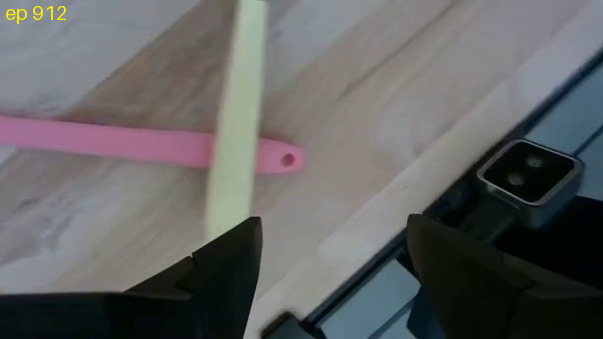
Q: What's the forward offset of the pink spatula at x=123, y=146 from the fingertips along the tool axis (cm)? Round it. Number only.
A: 2
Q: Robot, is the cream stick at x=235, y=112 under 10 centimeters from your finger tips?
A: yes
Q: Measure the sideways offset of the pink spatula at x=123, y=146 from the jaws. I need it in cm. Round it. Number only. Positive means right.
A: -8
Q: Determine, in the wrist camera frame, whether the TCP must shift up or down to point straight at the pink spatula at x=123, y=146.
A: up
